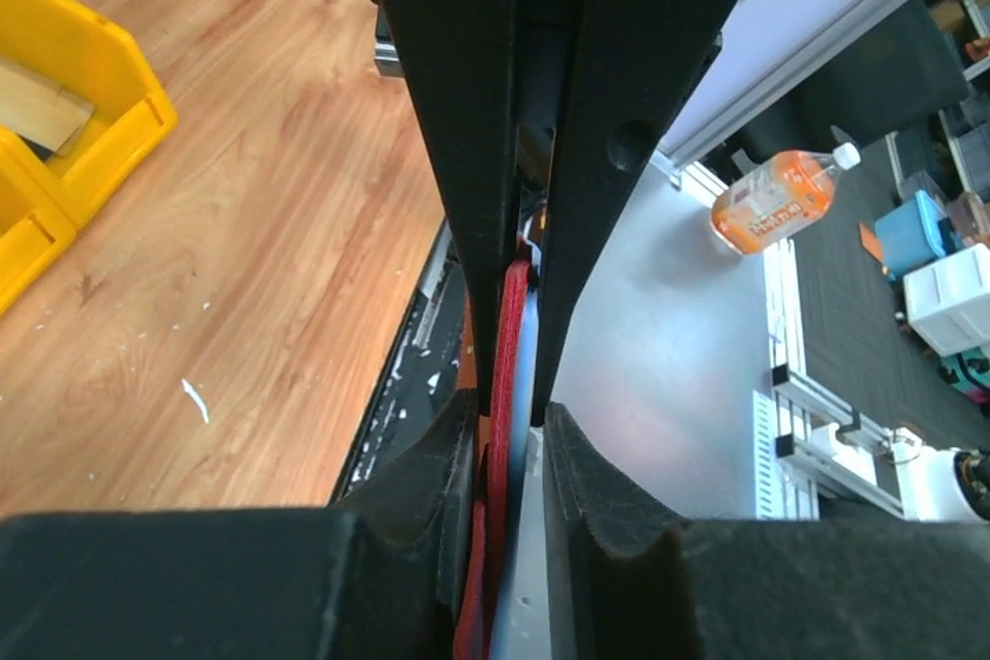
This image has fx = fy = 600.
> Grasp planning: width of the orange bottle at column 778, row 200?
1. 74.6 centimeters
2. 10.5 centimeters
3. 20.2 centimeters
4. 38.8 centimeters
2. 10.5 centimeters
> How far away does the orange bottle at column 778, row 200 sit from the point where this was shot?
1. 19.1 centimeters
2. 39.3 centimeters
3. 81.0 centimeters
3. 81.0 centimeters
